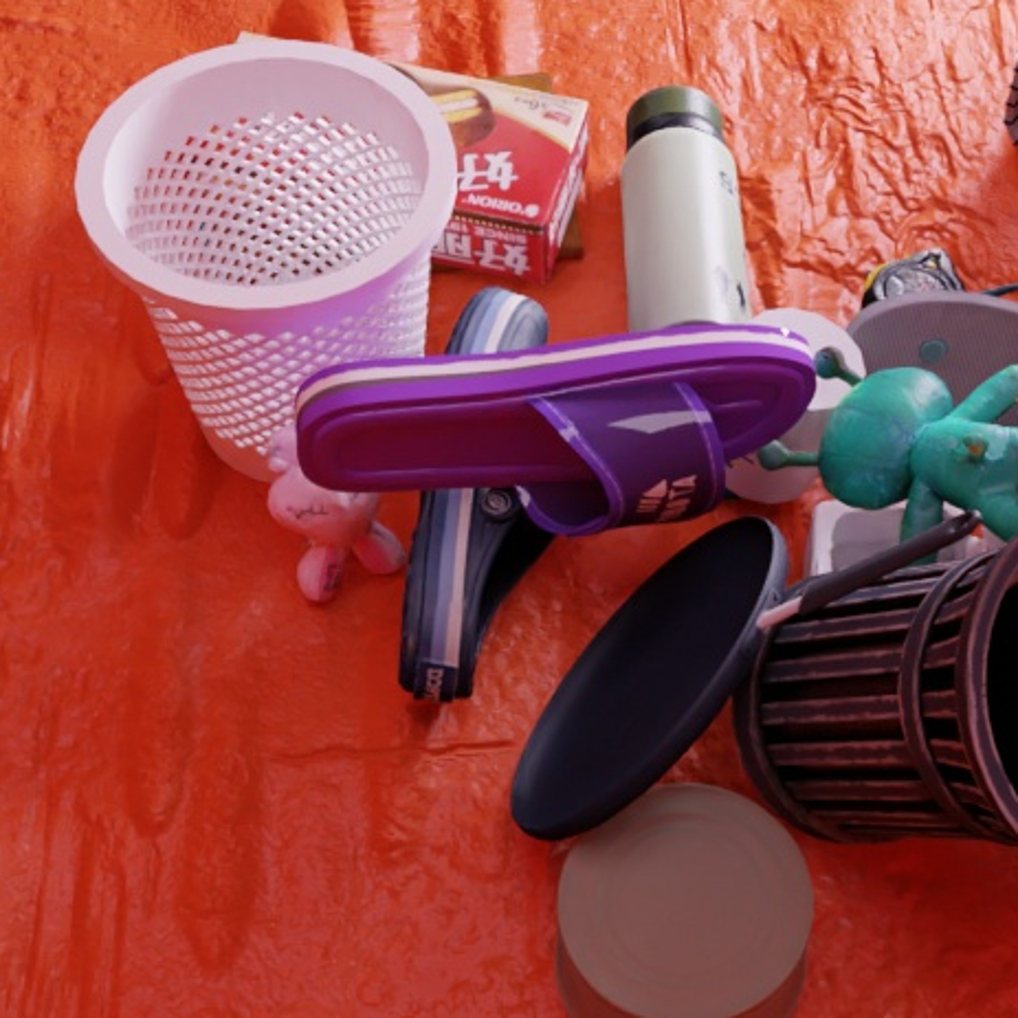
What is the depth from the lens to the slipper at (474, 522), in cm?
113.0
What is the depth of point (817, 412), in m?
1.137
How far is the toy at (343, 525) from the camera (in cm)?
111.4
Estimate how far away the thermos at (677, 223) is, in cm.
127.2
